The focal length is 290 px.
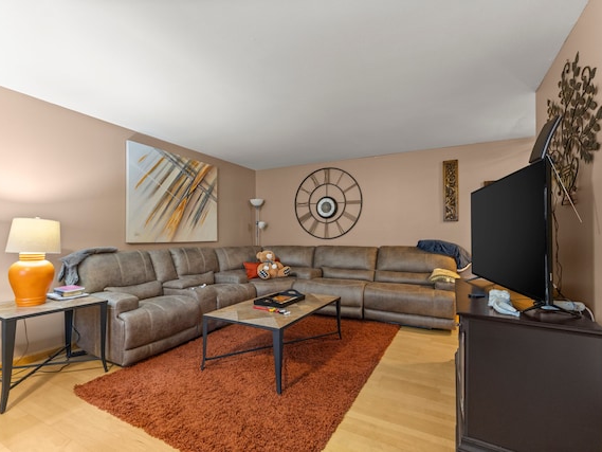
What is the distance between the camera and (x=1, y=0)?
1.42 meters

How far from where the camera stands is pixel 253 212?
18.0 feet

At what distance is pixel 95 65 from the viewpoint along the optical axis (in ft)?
6.51

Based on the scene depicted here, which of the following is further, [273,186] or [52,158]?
[273,186]

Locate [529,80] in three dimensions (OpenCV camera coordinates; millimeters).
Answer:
(1788, -1140, 2361)

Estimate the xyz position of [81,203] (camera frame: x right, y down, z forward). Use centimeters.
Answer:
(-220, -22, 283)

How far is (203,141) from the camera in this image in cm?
372

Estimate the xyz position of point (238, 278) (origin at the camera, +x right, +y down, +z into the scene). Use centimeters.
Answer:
(-84, 71, 386)

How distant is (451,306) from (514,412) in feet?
6.74

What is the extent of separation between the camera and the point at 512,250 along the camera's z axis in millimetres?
1640

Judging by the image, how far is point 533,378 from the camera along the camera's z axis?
1.23 metres

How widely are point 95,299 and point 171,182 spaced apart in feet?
6.12

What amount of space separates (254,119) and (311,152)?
1501mm

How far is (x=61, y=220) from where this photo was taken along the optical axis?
8.76 feet

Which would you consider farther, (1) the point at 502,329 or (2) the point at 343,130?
(2) the point at 343,130

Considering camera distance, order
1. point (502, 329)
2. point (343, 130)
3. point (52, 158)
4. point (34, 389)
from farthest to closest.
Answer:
point (343, 130)
point (52, 158)
point (34, 389)
point (502, 329)

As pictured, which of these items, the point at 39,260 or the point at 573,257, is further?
the point at 39,260

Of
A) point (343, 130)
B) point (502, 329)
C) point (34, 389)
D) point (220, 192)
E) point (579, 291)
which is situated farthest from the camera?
point (220, 192)

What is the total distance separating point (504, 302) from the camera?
4.81 ft

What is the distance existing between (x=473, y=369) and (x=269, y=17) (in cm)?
204

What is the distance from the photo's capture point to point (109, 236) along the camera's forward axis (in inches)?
122

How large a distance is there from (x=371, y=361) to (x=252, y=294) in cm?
175

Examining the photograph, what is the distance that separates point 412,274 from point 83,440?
3604 mm
